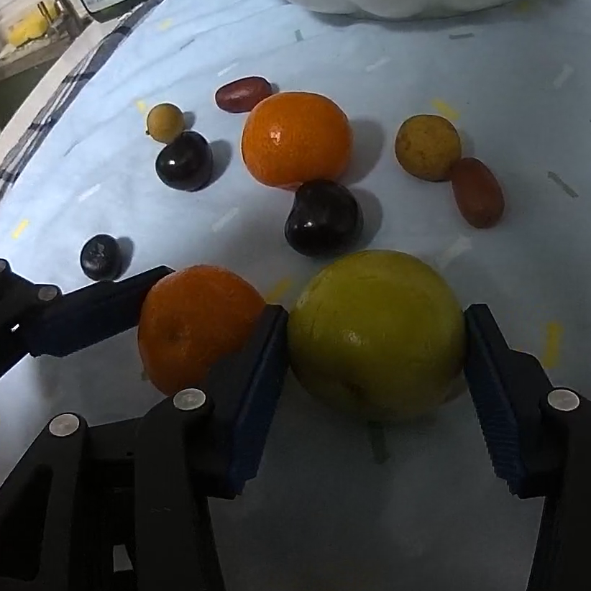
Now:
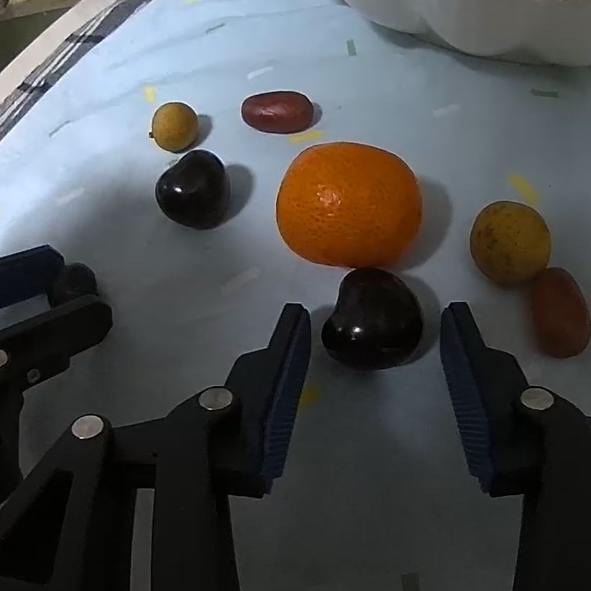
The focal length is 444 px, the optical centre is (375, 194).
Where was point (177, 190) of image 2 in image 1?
[171, 162]
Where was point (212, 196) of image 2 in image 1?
[199, 162]
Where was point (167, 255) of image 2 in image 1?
[170, 215]
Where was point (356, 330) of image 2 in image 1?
[308, 225]
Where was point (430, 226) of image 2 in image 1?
[365, 149]
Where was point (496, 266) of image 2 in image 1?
[415, 164]
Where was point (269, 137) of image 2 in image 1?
[239, 115]
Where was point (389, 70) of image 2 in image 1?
[330, 45]
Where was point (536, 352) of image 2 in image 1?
[463, 228]
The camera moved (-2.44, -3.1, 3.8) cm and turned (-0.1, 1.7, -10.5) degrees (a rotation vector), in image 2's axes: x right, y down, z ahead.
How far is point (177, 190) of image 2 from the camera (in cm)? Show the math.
Same point in image 1: (171, 162)
Lens distortion: too large to triangulate
Estimated depth ~ 14.6 cm
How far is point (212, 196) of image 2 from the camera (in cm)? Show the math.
Same point in image 1: (199, 162)
Lens distortion: too large to triangulate
Estimated depth ~ 15.0 cm
